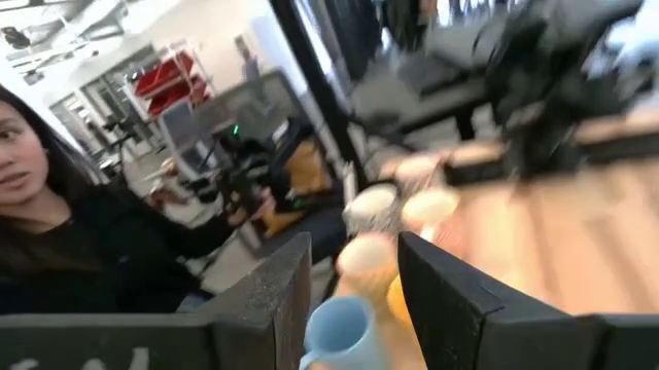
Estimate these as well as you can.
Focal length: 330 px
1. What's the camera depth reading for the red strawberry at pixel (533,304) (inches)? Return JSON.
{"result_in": null}
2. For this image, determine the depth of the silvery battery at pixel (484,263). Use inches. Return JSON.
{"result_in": null}
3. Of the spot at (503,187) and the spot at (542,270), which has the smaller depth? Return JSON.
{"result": "spot at (542,270)"}
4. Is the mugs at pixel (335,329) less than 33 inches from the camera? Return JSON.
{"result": true}
